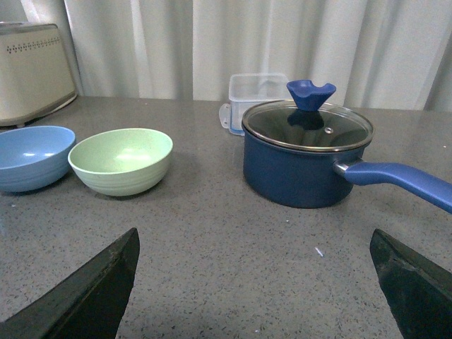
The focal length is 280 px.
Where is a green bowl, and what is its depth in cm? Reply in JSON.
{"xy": [120, 162], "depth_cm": 43.2}
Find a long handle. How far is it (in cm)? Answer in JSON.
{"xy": [433, 190], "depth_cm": 23.0}
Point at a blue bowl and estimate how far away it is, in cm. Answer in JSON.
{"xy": [33, 152], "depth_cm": 44.1}
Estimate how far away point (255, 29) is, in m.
0.653
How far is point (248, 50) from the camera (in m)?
0.679
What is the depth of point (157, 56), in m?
0.705
